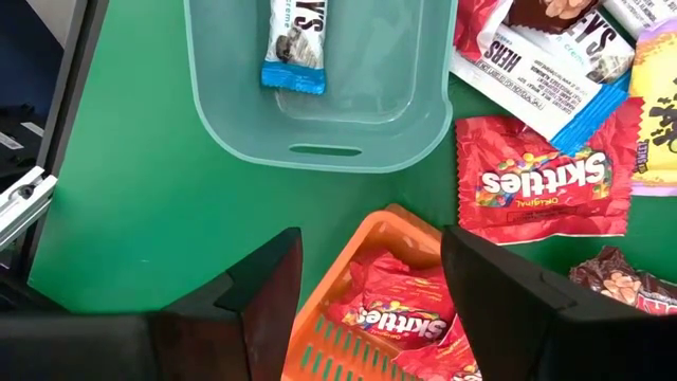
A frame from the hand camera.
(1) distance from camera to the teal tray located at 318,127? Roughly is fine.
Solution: The teal tray located at 318,127 sits about 185 millimeters away.
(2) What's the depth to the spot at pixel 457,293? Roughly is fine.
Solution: It's about 95 millimeters away.
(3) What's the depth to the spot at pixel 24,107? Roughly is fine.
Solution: Roughly 431 millimeters.
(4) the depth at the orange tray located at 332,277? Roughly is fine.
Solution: 158 millimeters or so.
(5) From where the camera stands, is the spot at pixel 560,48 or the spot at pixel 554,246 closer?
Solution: The spot at pixel 560,48 sits closer.
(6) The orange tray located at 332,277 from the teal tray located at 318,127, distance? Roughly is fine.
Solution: Approximately 79 millimeters.
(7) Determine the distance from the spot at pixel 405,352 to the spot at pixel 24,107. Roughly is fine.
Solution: I'd say 530 millimeters.
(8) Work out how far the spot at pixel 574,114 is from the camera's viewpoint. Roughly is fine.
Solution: 158 millimeters.
